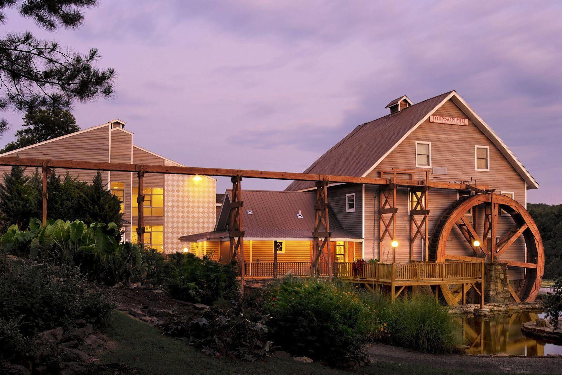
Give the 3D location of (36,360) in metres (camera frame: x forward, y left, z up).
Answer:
(6.81, 3.11, -2.20)

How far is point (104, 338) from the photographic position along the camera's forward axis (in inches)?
348

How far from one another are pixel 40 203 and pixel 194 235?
8528mm

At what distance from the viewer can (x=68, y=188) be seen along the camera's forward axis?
90.6ft

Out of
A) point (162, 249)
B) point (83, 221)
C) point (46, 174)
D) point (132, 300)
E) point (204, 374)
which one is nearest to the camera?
point (204, 374)

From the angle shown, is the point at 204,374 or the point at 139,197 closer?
the point at 204,374

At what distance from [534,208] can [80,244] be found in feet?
184

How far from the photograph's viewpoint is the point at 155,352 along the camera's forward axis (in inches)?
332

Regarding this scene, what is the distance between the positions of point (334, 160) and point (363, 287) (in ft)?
36.4

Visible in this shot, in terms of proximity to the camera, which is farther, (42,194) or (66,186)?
(66,186)

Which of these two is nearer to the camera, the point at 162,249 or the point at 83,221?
the point at 83,221

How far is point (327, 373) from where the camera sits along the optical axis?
9.78 metres

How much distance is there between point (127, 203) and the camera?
36372 millimetres

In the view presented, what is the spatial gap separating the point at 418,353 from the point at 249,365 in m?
8.02

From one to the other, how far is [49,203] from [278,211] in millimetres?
11791

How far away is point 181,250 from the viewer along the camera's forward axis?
126ft

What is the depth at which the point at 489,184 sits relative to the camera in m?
32.3

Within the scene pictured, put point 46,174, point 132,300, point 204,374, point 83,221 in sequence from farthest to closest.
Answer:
point 83,221
point 46,174
point 132,300
point 204,374

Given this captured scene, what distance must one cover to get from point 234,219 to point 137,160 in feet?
53.5

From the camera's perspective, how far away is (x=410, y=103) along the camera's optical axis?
115 feet

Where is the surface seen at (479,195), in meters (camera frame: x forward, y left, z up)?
(29.94, -11.13, -0.43)

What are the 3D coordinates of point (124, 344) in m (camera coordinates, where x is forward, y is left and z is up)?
(8.68, 2.54, -2.55)

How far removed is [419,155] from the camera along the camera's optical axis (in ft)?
100
